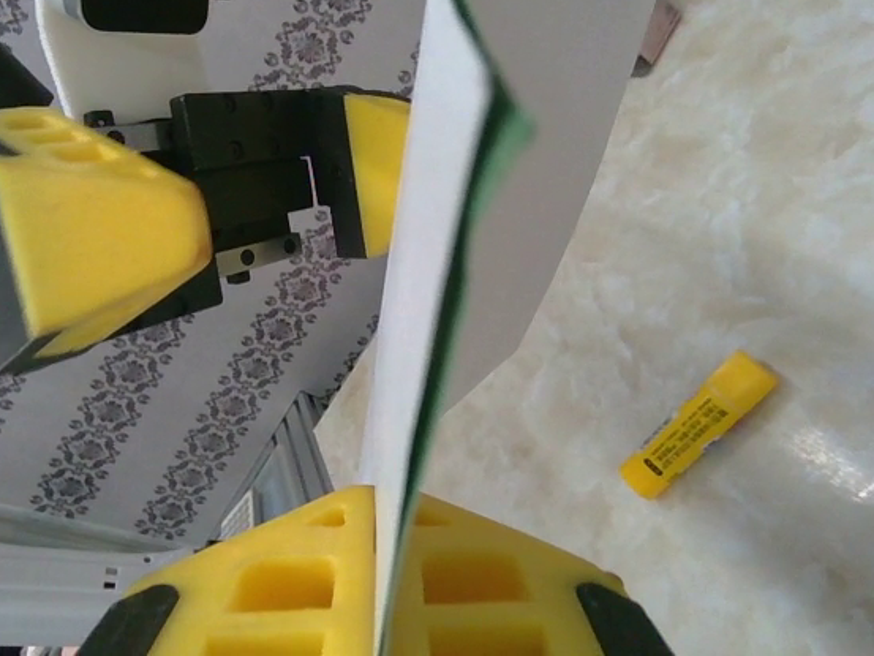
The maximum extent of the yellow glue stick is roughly 0.096 m.
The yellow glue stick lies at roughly 0.324 m from the camera.
